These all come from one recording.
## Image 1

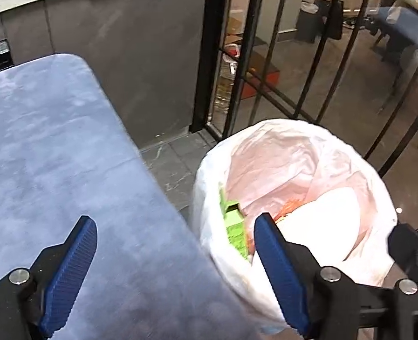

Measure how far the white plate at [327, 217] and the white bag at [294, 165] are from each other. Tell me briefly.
My estimate is 116 mm.
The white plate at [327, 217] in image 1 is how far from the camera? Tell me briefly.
Estimated at 326 mm.
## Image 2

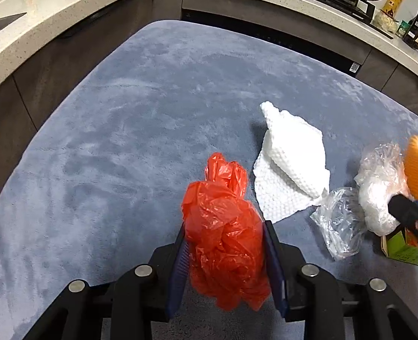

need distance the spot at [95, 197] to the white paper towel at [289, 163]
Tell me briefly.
The distance is about 158 mm.
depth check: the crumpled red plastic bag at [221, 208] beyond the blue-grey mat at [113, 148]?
No
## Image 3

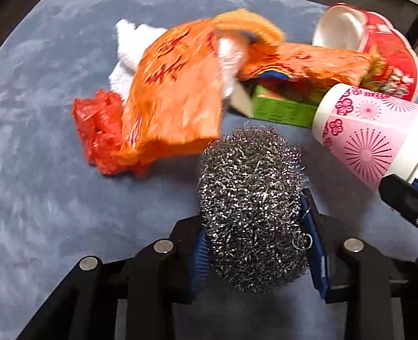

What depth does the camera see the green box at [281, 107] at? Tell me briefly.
Maybe 231 mm.
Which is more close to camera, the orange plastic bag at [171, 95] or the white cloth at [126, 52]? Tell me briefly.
Going with the orange plastic bag.
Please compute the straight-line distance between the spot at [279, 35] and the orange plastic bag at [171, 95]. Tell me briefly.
Just about 120 mm.
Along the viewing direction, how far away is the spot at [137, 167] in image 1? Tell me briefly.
About 296 mm from the camera.
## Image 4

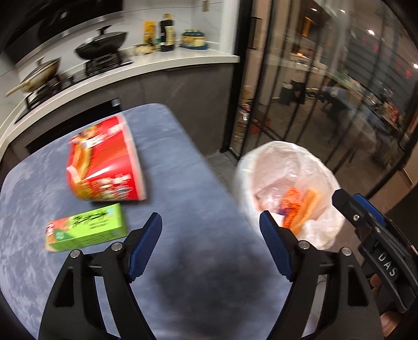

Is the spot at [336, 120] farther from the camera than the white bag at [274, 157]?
Yes
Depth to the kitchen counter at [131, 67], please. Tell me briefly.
514 mm or so.
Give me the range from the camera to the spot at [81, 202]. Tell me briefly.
Around 211 mm.
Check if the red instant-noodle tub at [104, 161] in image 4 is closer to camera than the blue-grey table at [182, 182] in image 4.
Yes
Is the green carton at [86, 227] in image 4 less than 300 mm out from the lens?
Yes
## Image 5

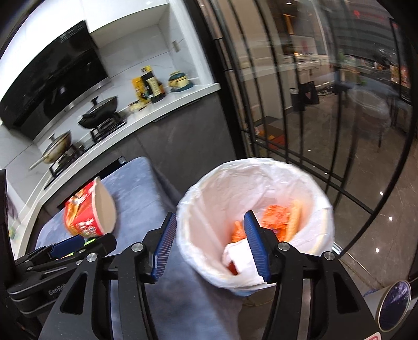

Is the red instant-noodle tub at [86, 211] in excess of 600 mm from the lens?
No
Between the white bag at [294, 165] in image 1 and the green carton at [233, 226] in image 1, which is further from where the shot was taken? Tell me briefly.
That would be the white bag.
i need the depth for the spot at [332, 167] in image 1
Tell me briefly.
About 395 mm.
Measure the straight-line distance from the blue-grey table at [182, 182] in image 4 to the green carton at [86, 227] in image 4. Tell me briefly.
I get 169 mm.
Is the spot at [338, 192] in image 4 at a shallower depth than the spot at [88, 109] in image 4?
Yes
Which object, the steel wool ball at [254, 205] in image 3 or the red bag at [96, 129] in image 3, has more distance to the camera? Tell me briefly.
The red bag is further.
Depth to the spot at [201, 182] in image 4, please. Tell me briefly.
Maybe 264 mm.
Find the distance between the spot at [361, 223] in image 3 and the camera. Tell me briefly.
About 202 mm.
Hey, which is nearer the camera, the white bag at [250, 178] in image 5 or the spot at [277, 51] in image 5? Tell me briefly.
The white bag at [250, 178] in image 5, it seems.
